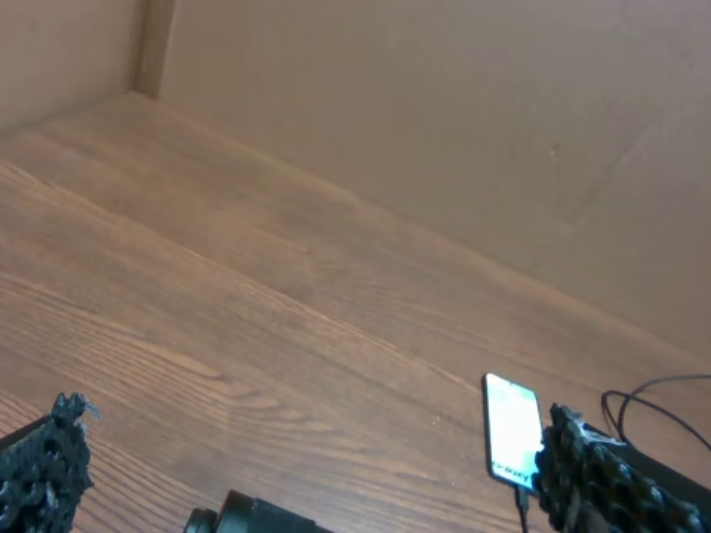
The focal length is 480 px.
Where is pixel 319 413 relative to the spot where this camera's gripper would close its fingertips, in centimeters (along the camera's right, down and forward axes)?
(-3.1, 12.2, 41.3)

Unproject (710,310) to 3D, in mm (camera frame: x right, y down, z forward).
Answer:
(654, 81, 933)

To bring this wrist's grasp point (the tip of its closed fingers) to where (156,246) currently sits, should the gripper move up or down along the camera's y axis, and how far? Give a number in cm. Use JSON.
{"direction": "up", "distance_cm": 6.0}

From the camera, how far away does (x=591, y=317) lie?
922mm

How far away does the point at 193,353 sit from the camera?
19.82 inches

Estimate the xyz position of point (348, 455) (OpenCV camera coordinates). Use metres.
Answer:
(-0.008, 0.190, 0.483)

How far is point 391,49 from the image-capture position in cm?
81.2

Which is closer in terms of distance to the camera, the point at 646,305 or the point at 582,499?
the point at 582,499

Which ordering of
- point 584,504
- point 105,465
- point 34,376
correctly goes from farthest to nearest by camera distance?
1. point 34,376
2. point 105,465
3. point 584,504

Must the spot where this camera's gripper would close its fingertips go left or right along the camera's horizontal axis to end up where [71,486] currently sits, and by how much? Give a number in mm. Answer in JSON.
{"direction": "left", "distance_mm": 45}

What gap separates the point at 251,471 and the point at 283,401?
0.285ft

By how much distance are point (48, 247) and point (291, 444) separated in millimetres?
360

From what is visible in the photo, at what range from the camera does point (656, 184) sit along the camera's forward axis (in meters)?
0.841

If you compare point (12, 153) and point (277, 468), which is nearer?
point (277, 468)

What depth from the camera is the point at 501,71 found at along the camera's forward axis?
2.625 ft

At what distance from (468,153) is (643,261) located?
377 millimetres

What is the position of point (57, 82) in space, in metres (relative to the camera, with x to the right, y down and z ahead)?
(-0.478, -0.296, 0.732)

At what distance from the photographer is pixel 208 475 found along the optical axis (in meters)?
0.409

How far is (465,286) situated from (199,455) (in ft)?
1.785

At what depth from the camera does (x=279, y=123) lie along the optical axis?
0.911 m

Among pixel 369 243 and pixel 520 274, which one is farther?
pixel 520 274

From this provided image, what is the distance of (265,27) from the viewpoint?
0.831 metres

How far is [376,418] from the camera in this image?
53.6cm

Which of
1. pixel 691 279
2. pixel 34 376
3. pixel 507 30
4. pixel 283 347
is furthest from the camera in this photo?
pixel 691 279

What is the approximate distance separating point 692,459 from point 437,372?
0.393 metres

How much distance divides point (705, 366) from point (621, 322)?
6.60 inches

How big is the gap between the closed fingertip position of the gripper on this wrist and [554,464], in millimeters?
47
